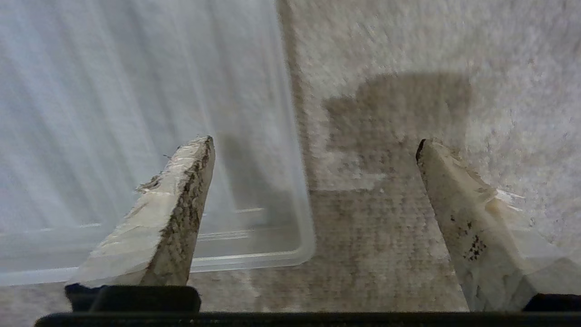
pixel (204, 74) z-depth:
12.6 centimeters
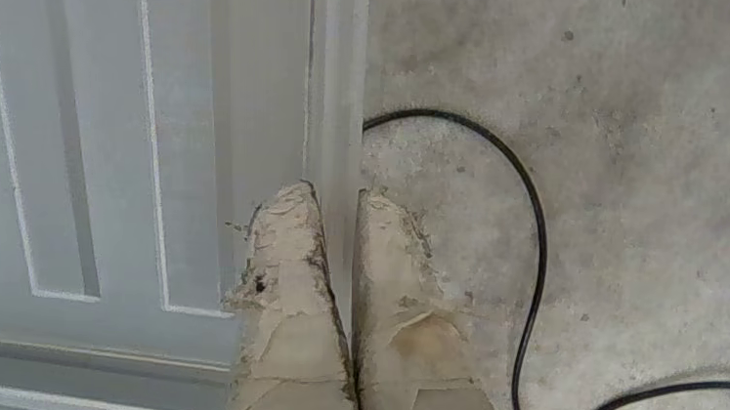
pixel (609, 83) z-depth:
46.7 centimeters
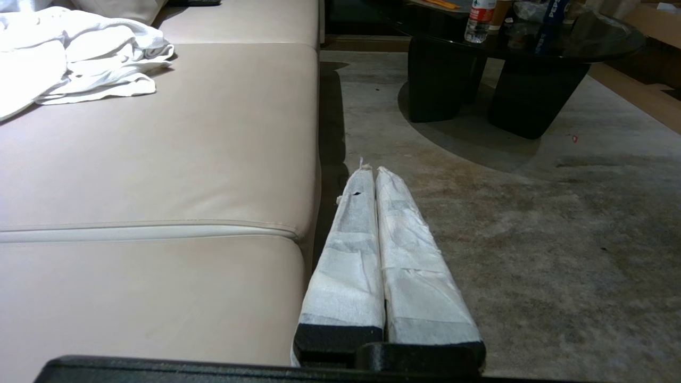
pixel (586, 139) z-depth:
142.0 centimeters
